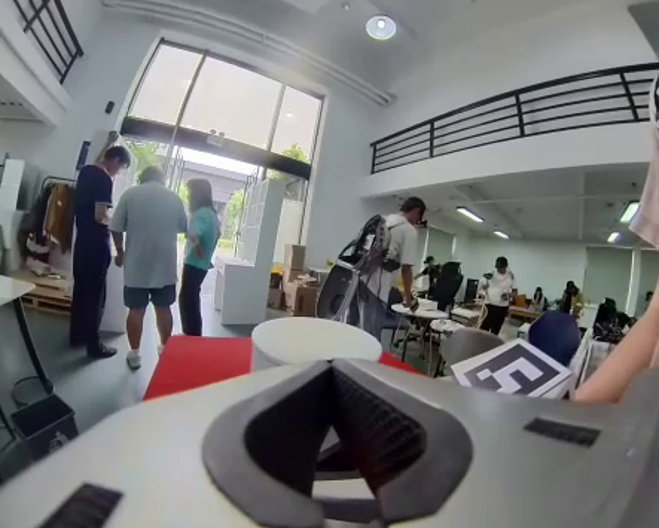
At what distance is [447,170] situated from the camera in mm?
2766

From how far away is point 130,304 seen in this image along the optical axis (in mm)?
1294

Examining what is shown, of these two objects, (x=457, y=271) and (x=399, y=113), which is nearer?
(x=457, y=271)

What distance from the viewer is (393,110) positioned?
376.5 cm

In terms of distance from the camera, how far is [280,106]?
333.8cm

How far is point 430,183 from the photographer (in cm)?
299.3

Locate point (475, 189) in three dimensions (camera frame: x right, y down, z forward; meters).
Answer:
(2.356, -1.170, 3.162)

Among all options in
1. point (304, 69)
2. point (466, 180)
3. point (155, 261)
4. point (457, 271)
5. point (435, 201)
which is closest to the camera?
point (155, 261)

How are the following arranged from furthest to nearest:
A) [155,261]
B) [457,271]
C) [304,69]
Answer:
[304,69] > [457,271] > [155,261]

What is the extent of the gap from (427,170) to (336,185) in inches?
61.85

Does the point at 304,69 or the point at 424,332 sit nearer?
the point at 424,332

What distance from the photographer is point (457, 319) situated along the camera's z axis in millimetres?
2399

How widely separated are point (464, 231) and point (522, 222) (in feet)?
7.328

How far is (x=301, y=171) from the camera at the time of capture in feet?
12.014

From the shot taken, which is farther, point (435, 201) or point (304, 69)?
point (435, 201)

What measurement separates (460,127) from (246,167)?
3.405 metres

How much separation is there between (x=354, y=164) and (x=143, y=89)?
12.464 ft

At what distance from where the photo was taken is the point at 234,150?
3084 millimetres

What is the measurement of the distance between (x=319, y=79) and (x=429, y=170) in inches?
102.63

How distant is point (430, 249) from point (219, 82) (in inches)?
233.63

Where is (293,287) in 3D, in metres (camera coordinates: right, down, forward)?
(-0.489, 0.331, 3.058)

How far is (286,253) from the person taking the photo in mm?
3336

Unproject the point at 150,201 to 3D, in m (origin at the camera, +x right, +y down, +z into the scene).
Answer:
(-1.250, -0.428, 1.276)
